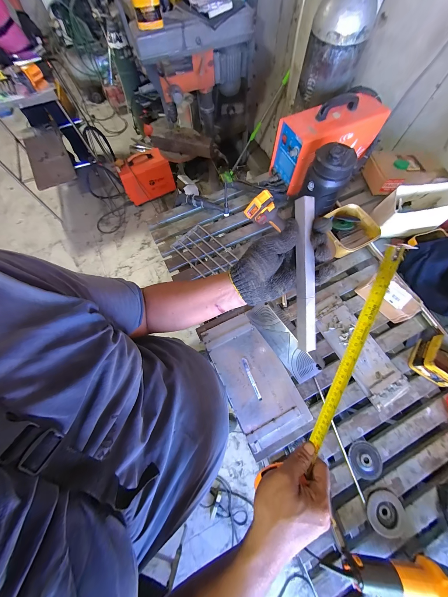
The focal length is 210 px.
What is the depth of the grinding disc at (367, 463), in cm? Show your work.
Endpoints: (364, 440), (364, 481)
Real size ~ 11.4 cm
Size in the image = 481 - 440 = 41 px
Depth = focal length * real size / size in the image = 210 * 11.4 / 41 = 58.4 cm
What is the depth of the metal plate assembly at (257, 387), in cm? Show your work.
Endpoints: (225, 321), (286, 444)
Real size ~ 44.5 cm
Size in the image = sqrt((286 - 225)**2 + (444 - 321)**2) = 137 px
Depth = focal length * real size / size in the image = 210 * 44.5 / 137 = 68.2 cm
